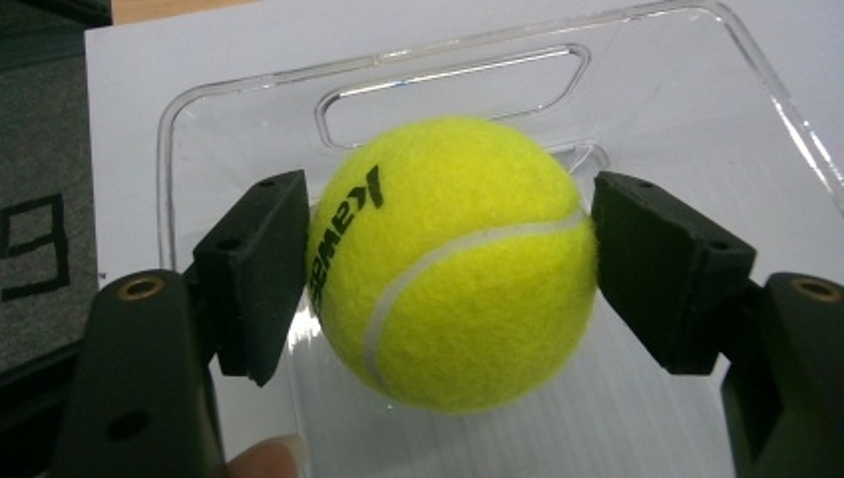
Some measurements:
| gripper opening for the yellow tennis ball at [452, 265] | 5.5 cm |
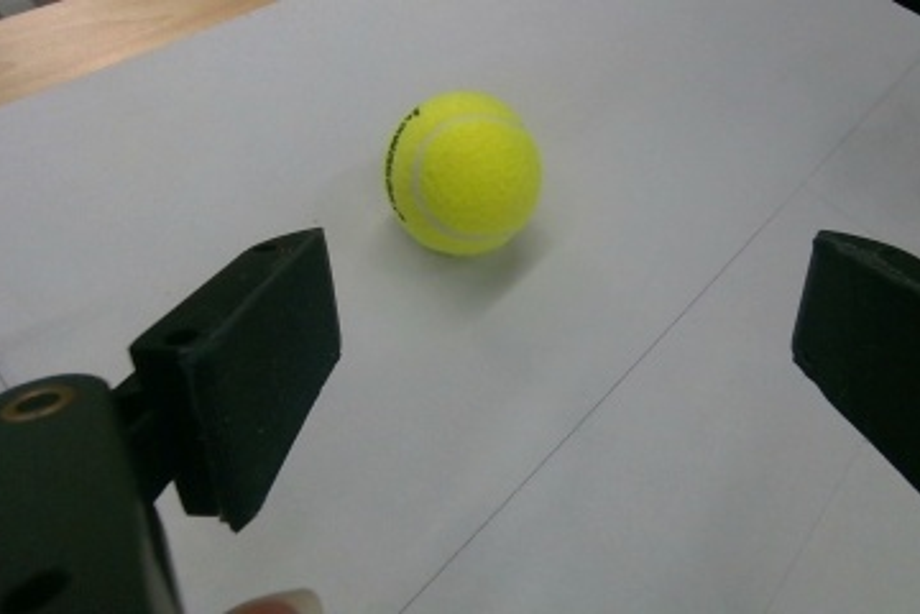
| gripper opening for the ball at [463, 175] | 6.2 cm |
